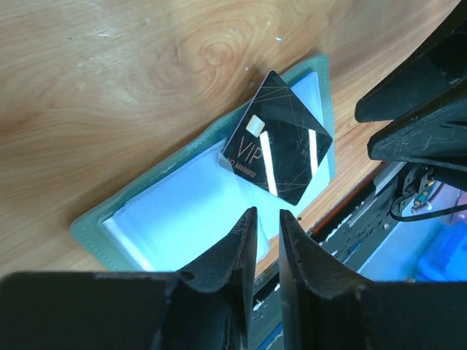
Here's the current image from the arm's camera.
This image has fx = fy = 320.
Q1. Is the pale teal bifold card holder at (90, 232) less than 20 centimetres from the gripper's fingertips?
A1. yes

